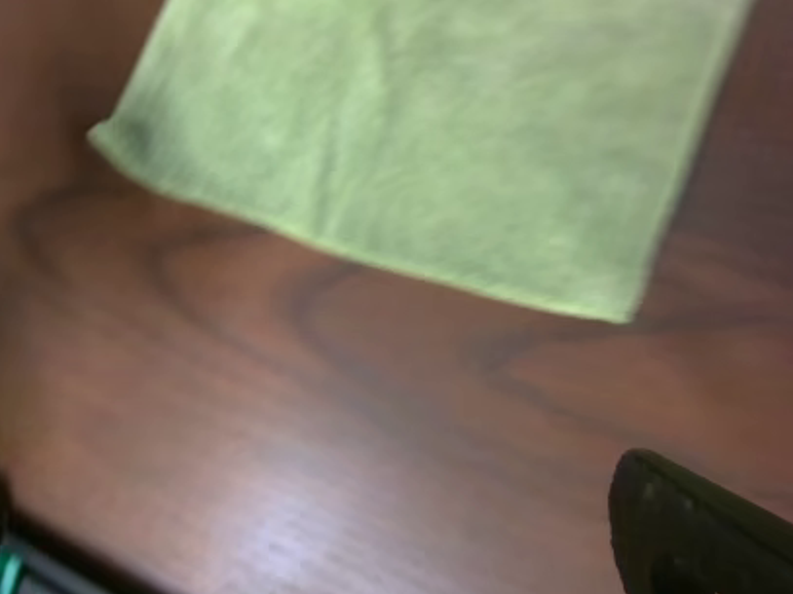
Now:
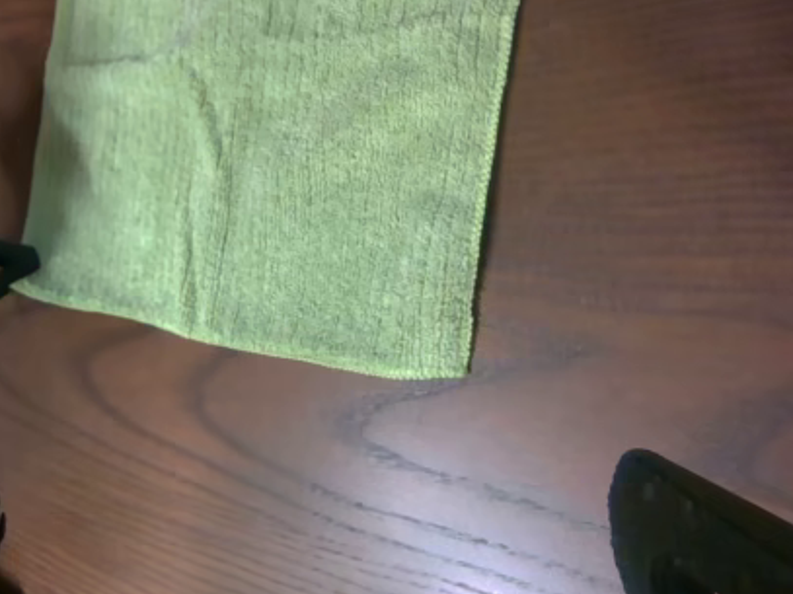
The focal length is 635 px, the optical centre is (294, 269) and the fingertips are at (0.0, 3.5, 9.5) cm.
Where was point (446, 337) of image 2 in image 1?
[622, 282]
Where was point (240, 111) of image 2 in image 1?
[420, 38]
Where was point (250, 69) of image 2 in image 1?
[441, 0]
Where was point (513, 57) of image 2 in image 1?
[733, 44]
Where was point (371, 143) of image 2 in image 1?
[565, 93]
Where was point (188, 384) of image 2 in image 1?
[292, 293]
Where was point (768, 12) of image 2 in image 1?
out of view
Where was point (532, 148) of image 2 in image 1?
[737, 129]
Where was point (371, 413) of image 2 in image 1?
[509, 347]
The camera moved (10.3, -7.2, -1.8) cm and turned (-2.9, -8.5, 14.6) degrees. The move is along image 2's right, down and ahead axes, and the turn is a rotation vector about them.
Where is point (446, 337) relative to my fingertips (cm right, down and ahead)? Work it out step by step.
In image 1: (622, 282)
Lens distortion: small
Without the rotation = (622, 282) rotated by (2.9, 8.5, -14.6) degrees = (740, 146)
Disparity in x = 740 − 446 = 294 px
Pixels from centre = 740 − 294 = 446 px
Depth = (focal length × move right − pixels from centre × move ahead) / disparity = (635 × 10.3 − 446 × (-1.8)) / 294 = (6540.5 − (-802.8)) / 294 = 7343.3 / 294 = 25.0 cm
Right of the camera = (x − centre x) × depth / focal length = (446 − 294) × 25.0 / 635 = 6.0 cm
Down from the camera = (y − centre y) × depth / focal length = (337 − 269) × 25.0 / 635 = 2.7 cm
Offset = (right, down, depth) − fingertips = (6.0, 2.7, 25.0) − (0.0, 3.5, 9.5) = (6.0, -0.8, 15.5) cm
Between the fingers? no
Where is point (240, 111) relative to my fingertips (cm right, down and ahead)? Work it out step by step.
In image 1: (420, 38)
Lens distortion: small
Without the rotation = (420, 38) rotated by (2.9, 8.5, -14.6) degrees = (453, -46)
Disparity in x = 453 − 240 = 213 px
Pixels from centre = 453 − 294 = 159 px
Depth = (focal length × move right − pixels from centre × move ahead) / disparity = (635 × 10.3 − 159 × (-1.8)) / 213 = (6540.5 − (-286.2)) / 213 = 6826.7 / 213 = 32.1 cm
Right of the camera = (x − centre x) × depth / focal length = (240 − 294) × 32.1 / 635 = -2.7 cm
Down from the camera = (y − centre y) × depth / focal length = (111 − 269) × 32.1 / 635 = -8.0 cm
Offset = (right, down, depth) − fingertips = (-2.7, -8.0, 32.1) − (0.0, 3.5, 9.5) = (-2.7, -11.5, 22.6) cm
Between the fingers? no
